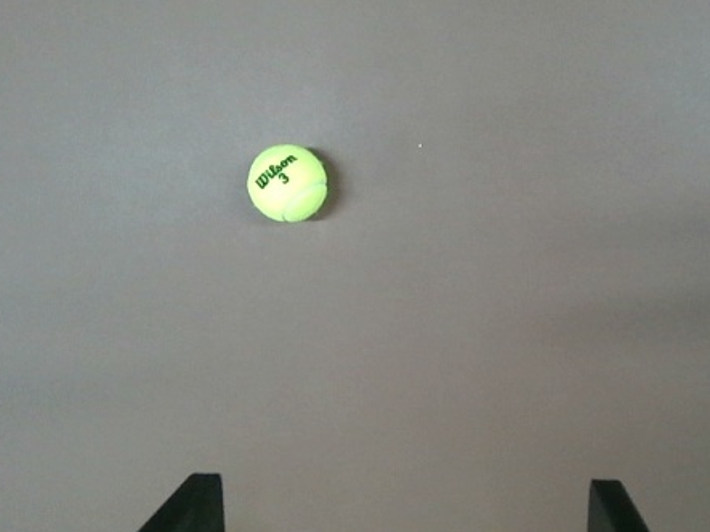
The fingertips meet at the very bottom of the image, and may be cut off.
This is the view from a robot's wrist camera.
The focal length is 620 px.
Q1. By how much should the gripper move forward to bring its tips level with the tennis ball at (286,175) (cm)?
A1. 37.9 cm

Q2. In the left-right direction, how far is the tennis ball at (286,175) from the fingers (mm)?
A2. Left by 127 mm

